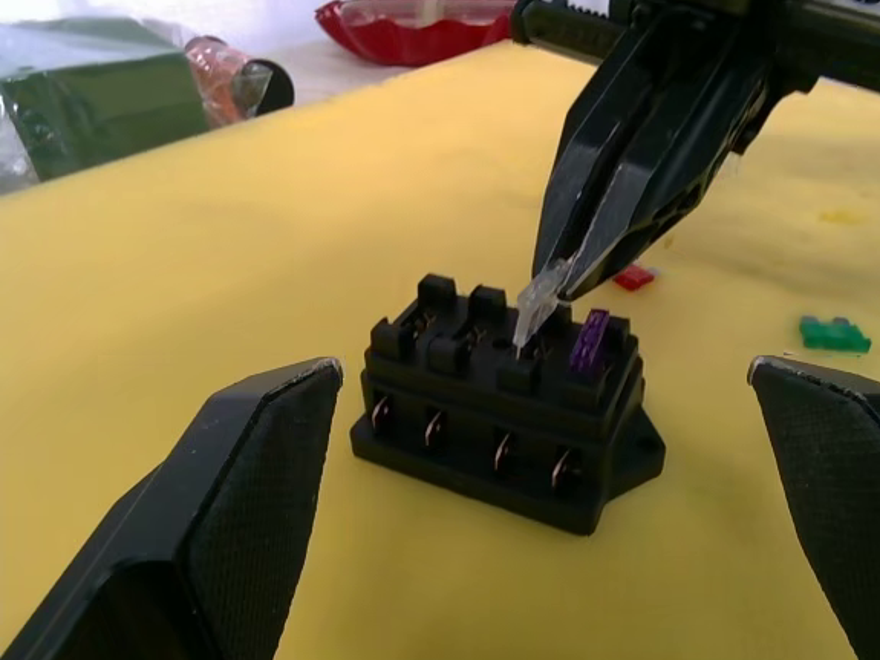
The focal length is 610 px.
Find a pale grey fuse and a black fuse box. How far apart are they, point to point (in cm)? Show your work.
Pale grey fuse: at (536, 297), depth ≈ 13.7 cm
Black fuse box: at (505, 421), depth ≈ 13.8 cm
Difference across the image ≈ 2.9 cm
Depth difference = 13.8 − 13.7 = 0.1 cm
Total distance = √(difference across the image² + depth difference²) = √(2.9² + 0.1²) = 2.9 cm
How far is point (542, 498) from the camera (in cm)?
13.5
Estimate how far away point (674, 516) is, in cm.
13.5
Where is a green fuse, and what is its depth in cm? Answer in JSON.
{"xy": [836, 333], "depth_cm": 18.6}
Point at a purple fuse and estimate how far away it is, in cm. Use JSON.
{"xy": [588, 342], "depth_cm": 13.6}
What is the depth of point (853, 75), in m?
0.138
